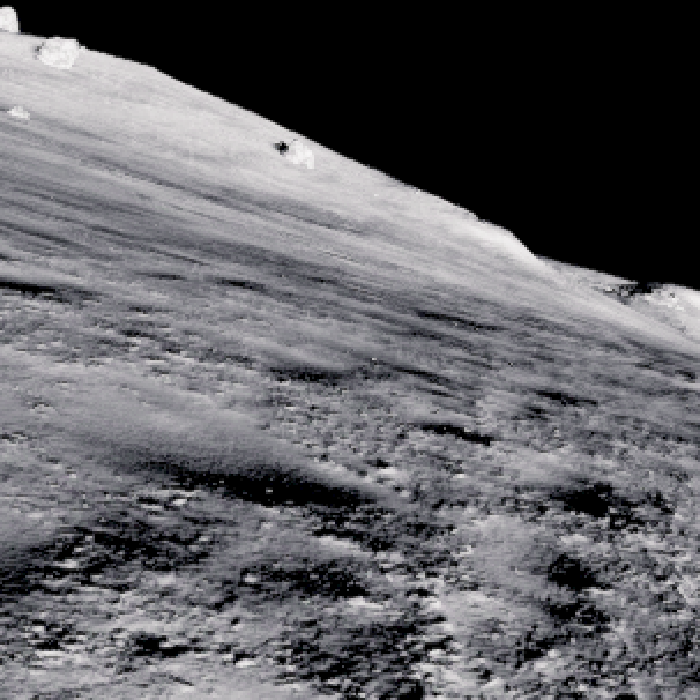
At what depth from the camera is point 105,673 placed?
70.3 inches

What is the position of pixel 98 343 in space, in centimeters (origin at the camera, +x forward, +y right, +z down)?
(455, -153, -6)

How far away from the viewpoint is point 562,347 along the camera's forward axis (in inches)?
648

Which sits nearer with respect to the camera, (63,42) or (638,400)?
(638,400)

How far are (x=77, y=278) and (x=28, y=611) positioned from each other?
15.7 ft

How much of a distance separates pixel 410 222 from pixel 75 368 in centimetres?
6638

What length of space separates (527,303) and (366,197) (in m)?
40.9

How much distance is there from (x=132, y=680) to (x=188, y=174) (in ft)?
146

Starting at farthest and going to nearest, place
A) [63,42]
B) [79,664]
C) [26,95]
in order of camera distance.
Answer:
[63,42] > [26,95] > [79,664]

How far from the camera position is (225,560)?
248 cm

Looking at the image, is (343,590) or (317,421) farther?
(317,421)

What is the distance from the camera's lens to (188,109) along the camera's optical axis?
72359mm

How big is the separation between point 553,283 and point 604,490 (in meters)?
68.1

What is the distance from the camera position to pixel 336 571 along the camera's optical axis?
2661mm

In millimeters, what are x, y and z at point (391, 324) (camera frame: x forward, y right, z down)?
(10372, 590, -395)

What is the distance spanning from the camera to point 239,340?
5973 mm

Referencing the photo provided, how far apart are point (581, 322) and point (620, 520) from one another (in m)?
31.6

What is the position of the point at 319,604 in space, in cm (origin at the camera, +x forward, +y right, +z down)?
(241, -9, 79)

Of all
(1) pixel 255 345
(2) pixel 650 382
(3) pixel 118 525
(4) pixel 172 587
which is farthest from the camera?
(2) pixel 650 382

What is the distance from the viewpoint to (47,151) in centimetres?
2477

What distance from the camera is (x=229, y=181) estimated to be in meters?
50.5

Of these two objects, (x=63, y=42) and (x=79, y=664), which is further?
(x=63, y=42)

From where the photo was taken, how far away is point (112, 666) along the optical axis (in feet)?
5.96
